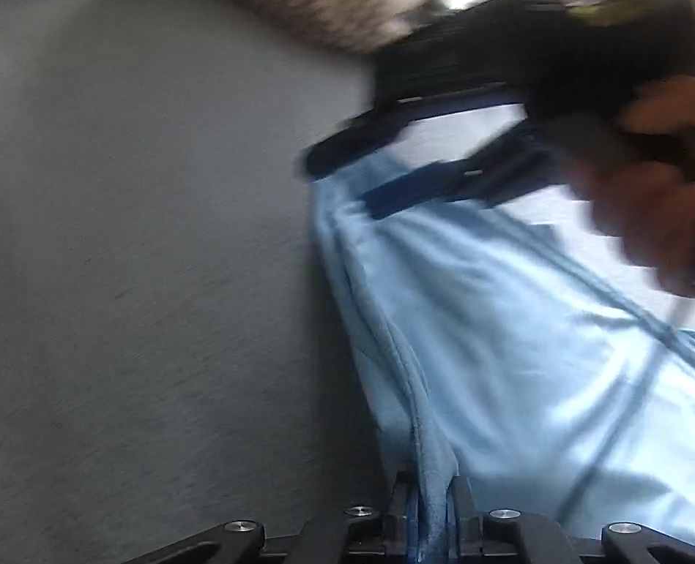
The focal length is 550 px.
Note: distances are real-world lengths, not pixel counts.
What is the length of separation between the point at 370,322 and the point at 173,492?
10.4cm

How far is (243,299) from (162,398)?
58 millimetres

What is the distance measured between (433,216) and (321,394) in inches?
5.71

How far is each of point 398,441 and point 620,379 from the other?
7.79 inches

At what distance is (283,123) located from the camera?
1.042ft

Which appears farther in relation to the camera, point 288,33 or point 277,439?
point 288,33

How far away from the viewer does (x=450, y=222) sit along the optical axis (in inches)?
12.60

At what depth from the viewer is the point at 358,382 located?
222 mm

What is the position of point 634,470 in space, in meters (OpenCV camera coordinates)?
(0.153, 0.100, 0.253)

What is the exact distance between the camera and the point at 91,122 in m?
0.24

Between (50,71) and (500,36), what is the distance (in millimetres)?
224

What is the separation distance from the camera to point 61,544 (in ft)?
0.43

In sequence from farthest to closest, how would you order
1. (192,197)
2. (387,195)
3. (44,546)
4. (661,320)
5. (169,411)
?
(661,320), (387,195), (192,197), (169,411), (44,546)

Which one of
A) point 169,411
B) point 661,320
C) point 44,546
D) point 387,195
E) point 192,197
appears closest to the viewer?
point 44,546

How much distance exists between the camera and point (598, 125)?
201 millimetres

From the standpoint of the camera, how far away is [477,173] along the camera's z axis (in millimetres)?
269

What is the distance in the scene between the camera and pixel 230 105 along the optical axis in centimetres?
30.3

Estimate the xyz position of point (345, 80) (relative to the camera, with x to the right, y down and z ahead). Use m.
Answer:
(-0.006, -0.154, 0.401)

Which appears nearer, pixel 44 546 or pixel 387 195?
pixel 44 546

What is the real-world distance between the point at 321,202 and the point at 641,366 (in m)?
0.24

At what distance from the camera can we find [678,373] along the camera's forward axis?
1.202 ft

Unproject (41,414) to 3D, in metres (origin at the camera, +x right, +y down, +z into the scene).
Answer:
(-0.099, 0.037, 0.151)

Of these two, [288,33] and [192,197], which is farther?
[288,33]
